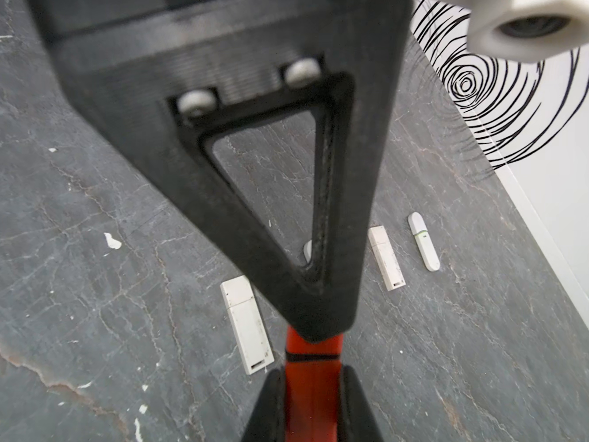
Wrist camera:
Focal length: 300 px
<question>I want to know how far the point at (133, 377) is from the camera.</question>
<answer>0.167 m, roughly.</answer>
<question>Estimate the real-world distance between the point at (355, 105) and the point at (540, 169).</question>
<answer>Approximately 0.546 m.</answer>
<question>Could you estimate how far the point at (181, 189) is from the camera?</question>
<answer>Roughly 0.061 m.</answer>
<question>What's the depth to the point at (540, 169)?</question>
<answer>Approximately 0.449 m.</answer>
